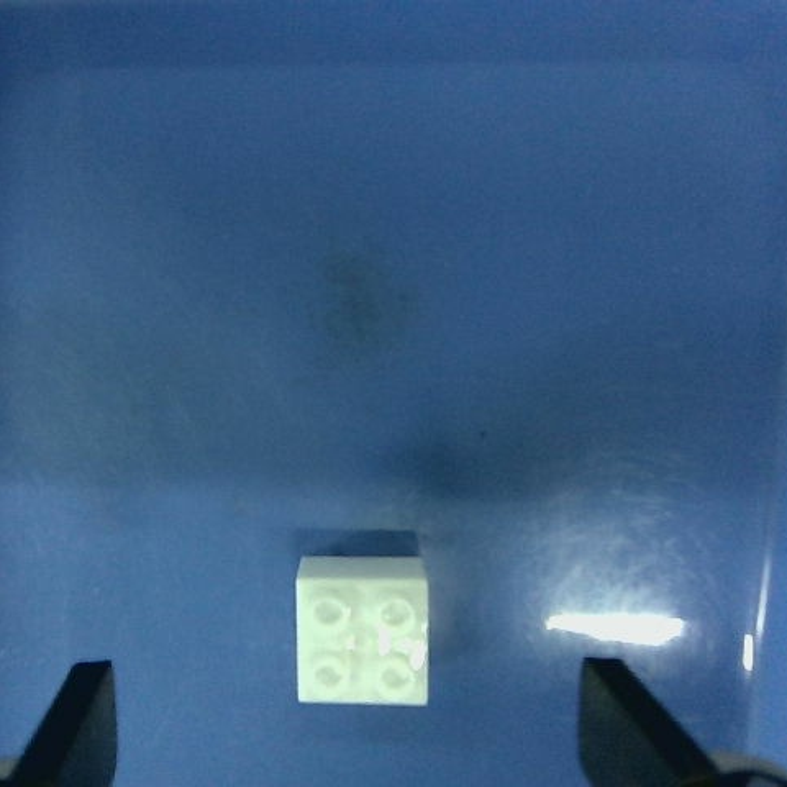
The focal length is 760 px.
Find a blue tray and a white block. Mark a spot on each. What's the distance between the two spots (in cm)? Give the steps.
Blue tray: at (179, 299), depth ≈ 21.8 cm
White block: at (361, 605), depth ≈ 20.2 cm
Difference in the image plane ≈ 9.8 cm
Depth difference = 21.8 − 20.2 = 1.6 cm
Straight-line distance = √(difference in the image plane² + depth difference²) = √(9.8² + 1.6²) = 9.9 cm
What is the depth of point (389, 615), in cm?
20.2
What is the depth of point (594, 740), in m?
0.138
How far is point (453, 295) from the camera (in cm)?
21.1
